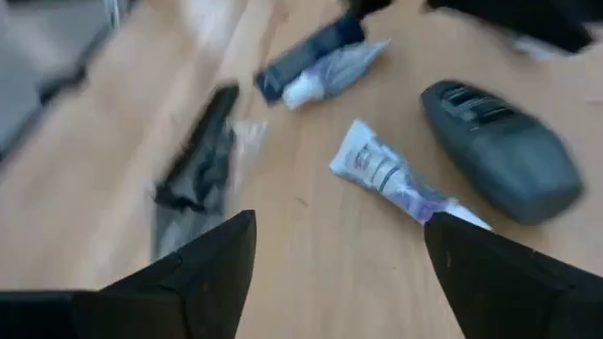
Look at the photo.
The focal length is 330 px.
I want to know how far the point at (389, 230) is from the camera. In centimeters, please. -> About 18.4 cm.
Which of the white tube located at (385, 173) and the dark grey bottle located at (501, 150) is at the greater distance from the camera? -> The white tube.
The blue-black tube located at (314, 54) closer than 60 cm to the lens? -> Yes.
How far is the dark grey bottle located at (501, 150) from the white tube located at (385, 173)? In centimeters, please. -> About 5.7 cm.
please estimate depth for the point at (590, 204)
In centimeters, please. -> About 16.8 cm.
